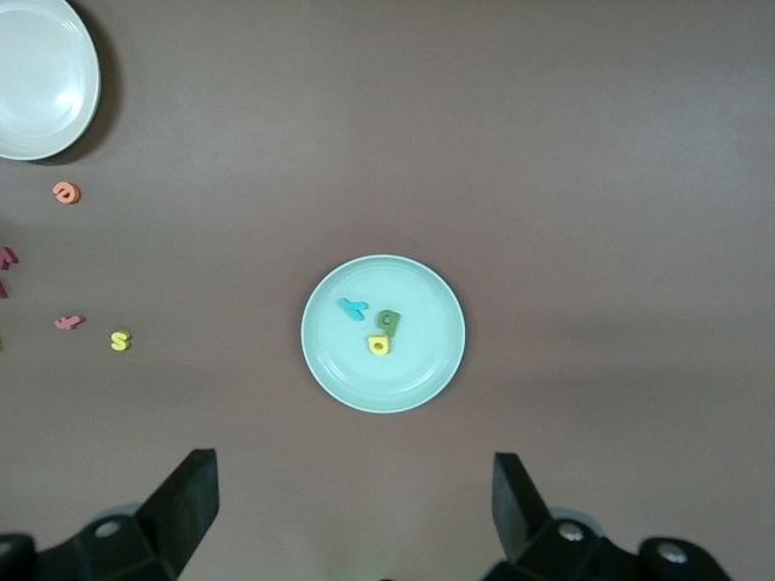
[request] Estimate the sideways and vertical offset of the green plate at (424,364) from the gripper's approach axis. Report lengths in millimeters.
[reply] right: 57, down: 80
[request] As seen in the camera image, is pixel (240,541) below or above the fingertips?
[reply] below
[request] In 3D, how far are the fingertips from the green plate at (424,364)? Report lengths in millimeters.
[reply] 430
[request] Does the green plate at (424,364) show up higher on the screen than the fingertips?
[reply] yes
